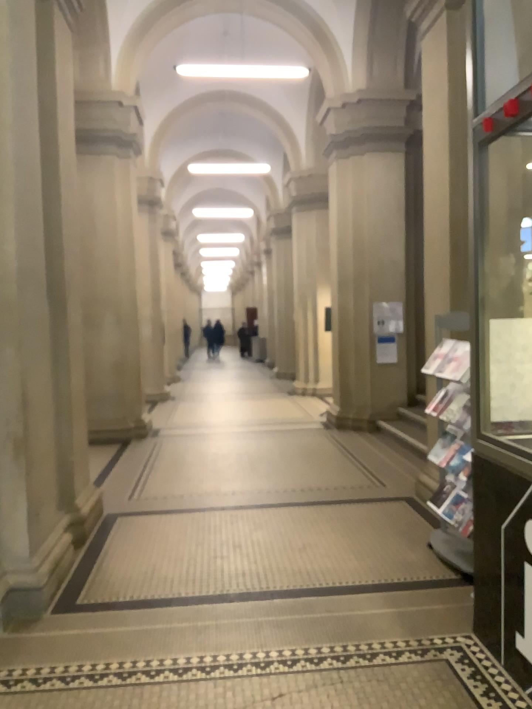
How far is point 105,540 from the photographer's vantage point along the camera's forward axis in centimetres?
428

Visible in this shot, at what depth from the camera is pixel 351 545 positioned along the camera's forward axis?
408 cm

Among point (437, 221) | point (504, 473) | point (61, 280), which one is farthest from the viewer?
point (437, 221)

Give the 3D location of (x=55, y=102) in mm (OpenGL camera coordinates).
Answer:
(-1528, 1783, -4359)

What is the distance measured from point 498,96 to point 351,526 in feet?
10.2

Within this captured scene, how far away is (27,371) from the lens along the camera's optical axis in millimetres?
3387

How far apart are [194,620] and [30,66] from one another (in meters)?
3.52

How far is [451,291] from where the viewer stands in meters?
4.65

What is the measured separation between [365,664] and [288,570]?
41.4 inches

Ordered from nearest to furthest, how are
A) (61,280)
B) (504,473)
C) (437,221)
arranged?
1. (504,473)
2. (61,280)
3. (437,221)

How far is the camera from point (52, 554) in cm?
356

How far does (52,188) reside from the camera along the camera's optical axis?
416 cm

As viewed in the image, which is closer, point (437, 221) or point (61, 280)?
point (61, 280)

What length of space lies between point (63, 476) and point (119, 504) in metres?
0.76

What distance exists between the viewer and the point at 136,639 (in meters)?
2.98

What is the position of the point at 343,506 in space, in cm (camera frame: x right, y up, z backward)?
(64, -131, -487)

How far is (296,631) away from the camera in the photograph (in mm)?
3010

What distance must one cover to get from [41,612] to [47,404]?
1174 mm

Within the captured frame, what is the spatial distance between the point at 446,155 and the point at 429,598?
10.6 ft

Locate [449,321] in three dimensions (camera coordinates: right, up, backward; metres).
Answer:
(1.28, 0.18, -4.16)

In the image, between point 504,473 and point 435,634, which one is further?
point 435,634

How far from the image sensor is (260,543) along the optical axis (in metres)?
4.18

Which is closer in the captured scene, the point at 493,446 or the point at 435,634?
the point at 493,446
